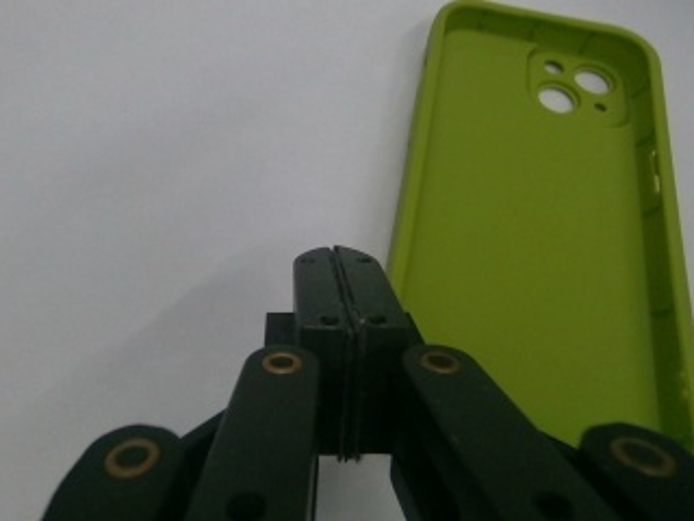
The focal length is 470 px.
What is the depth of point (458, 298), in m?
0.129
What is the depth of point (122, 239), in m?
0.135
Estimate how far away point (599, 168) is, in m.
0.149
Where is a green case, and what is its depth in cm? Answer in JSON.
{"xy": [538, 278], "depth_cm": 13.2}
